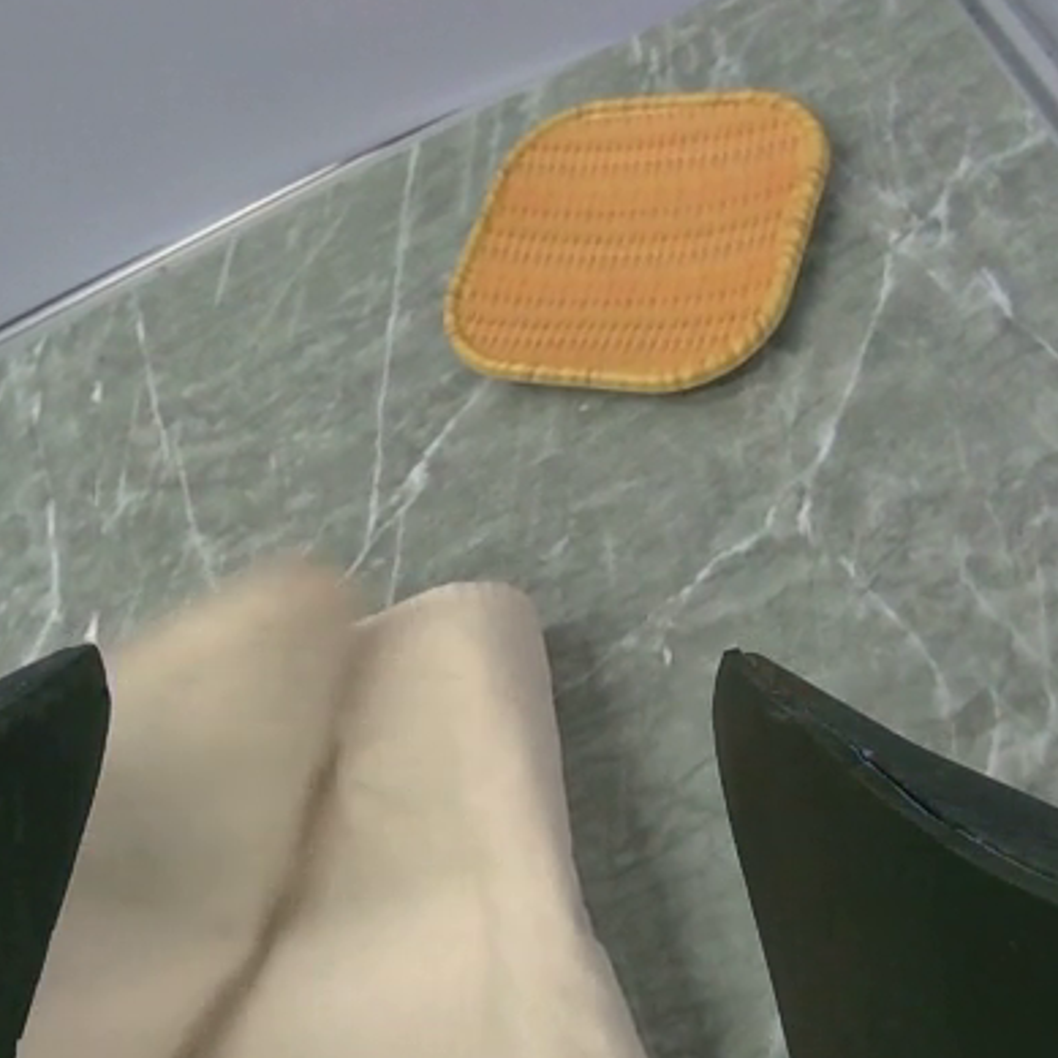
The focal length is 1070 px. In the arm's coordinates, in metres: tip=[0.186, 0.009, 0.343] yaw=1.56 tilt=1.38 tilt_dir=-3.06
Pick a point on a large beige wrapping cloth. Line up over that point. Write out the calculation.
Large beige wrapping cloth: pixel (327, 983)
Going straight down, the gripper lands at: (807, 954)
Offset right in the picture ≈ -0.187 m
Offset up in the picture ≈ -0.010 m
Picture right, in the arm's axes = (cos(yaw), sin(yaw)) = (cos(1.56), sin(1.56)) = (0.011, 1.000)
Picture up, in the arm's axes = (-sin(yaw), cos(yaw)) = (-1.000, 0.011)
Move = offset right * picture right + offset up * picture up = -0.187 * (0.011, 1.000) + (-0.010) * (-1.000, 0.011) = (0.008, -0.187) m
Goal = tip + move = (0.186, 0.009) + (0.008, -0.187) = (0.194, -0.178) m
Distance to move = sqrt(0.008^2 + (-0.187)^2) = 0.187 m
Lined up before the move (within 0.02 m)? 0.187 >= 0.02, so no
